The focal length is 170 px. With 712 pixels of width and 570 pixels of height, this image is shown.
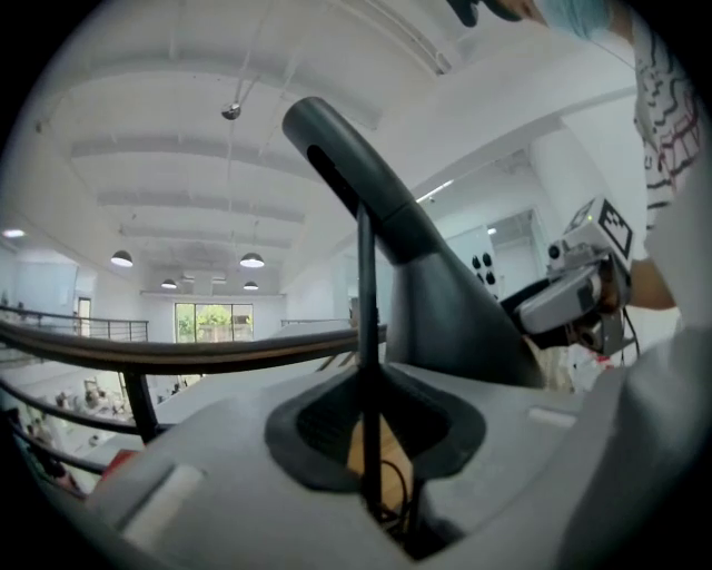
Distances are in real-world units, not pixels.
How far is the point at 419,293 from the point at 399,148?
2492 mm

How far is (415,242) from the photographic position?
13.6 cm

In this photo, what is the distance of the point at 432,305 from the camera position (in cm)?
12.5

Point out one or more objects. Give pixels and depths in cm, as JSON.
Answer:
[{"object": "thin dark rod", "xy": [364, 333], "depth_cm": 11.9}]

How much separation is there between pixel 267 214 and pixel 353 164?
5123mm

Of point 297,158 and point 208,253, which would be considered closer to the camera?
point 297,158

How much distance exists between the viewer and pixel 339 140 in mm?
122

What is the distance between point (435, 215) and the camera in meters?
3.822

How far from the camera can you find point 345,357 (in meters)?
2.360

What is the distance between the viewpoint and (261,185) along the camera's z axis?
10.604 ft

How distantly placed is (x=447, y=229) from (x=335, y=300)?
10.079ft

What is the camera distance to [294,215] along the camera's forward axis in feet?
15.119

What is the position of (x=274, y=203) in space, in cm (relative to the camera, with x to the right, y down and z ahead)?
(-237.1, -212.5, 392.5)

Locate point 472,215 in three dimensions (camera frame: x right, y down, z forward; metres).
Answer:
(2.359, -1.465, 3.133)

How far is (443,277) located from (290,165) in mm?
4062

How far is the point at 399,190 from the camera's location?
0.132 m

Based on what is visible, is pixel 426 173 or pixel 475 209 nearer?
pixel 426 173

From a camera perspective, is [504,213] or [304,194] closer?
[504,213]
